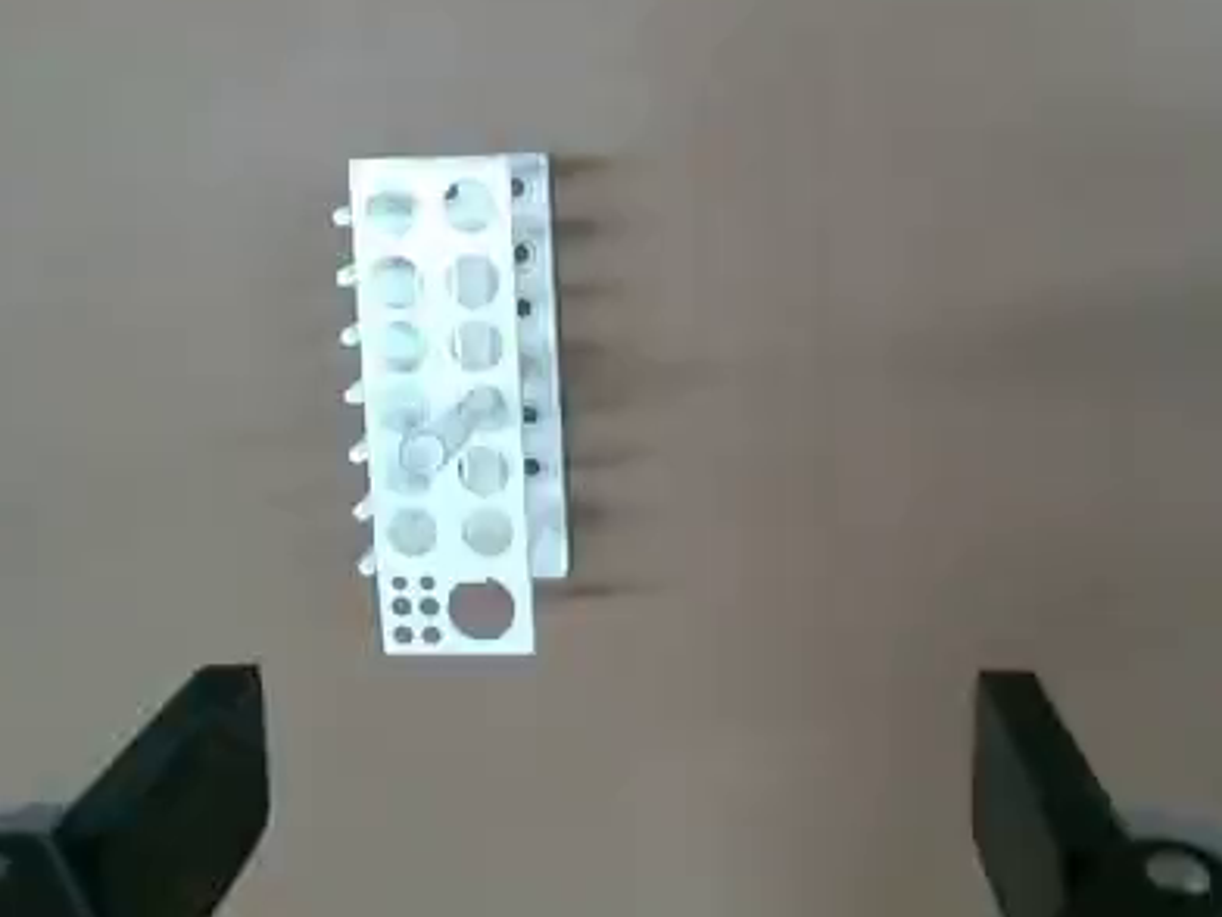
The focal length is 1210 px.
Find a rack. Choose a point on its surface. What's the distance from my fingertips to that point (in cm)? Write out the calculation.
Where the fingertips would meet: pixel (627, 687), depth: about 15.6 cm
Rack: pixel (450, 400), depth: about 53.4 cm
Ahead = object depth - fingertip depth = 53.4 - 15.6 = 37.8 cm
Right of the fingertips: about -9.8 cm
Down from the fingertips: about -0.4 cm
Total distance = sqrt(ahead^2 + right^2 + down^2) = sqrt(37.8^2 + (-9.8)^2 + (-0.4)^2) = 39.1 cm
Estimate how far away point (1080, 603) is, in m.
0.626
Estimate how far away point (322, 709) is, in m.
0.663
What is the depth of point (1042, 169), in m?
0.593
